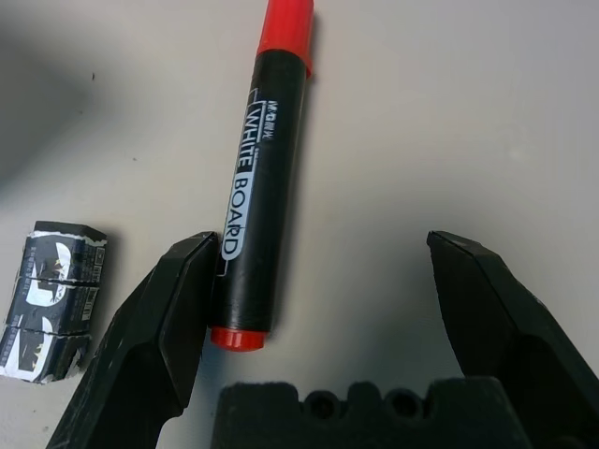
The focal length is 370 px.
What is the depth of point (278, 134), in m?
0.11
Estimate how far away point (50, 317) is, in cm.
9.8
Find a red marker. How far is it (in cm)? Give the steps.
Location: (257, 200)
Edges: (235, 169), (294, 179)
Size in pixels = √((294 - 235)² + (179 - 169)²) = 60 px
Real size ≈ 1.8 cm
Distance = focal length × real size / size in pixels = 370 × 1.8 / 60 = 11.1 cm
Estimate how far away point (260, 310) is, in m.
0.10
